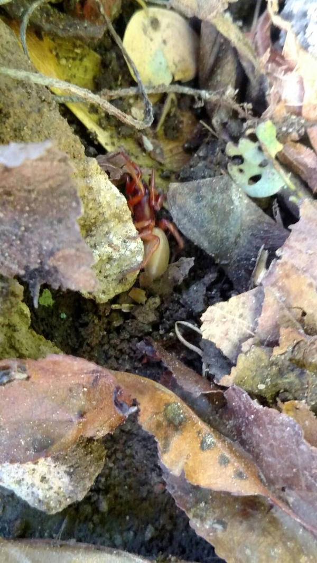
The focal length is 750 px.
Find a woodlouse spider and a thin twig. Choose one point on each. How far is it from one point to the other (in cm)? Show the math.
Woodlouse spider: at (148, 220), depth ≈ 13.3 cm
Thin twig: at (178, 91), depth ≈ 13.2 cm
Gap in the image plane ≈ 2.4 cm
Depth gap = 13.3 − 13.2 = 0.1 cm
Straight-line distance = √(gap in the image plane² + depth gap²) = √(2.4² + 0.1²) = 2.4 cm
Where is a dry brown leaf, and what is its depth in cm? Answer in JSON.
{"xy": [190, 441], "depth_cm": 10.8}
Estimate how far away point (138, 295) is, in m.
0.126
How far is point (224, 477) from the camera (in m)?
0.106
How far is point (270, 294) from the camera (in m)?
0.111
